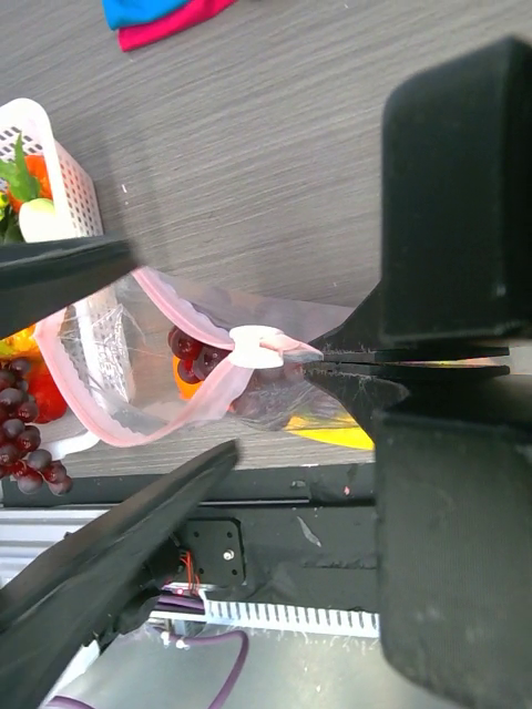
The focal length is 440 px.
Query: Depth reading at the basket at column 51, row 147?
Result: About 40.5 cm
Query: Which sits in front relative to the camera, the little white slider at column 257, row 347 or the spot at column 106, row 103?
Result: The little white slider at column 257, row 347
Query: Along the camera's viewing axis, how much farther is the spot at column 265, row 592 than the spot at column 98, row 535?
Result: About 35.4 cm
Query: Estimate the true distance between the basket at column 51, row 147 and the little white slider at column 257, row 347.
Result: About 39.6 cm
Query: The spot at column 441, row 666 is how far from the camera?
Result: About 3.2 cm
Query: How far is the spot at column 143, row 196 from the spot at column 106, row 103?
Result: About 12.6 cm
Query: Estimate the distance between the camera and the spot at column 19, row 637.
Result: About 7.7 cm
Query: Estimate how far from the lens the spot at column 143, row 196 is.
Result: About 49.3 cm
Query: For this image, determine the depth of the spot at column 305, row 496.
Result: About 45.2 cm
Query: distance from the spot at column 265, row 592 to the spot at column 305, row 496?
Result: About 10.8 cm
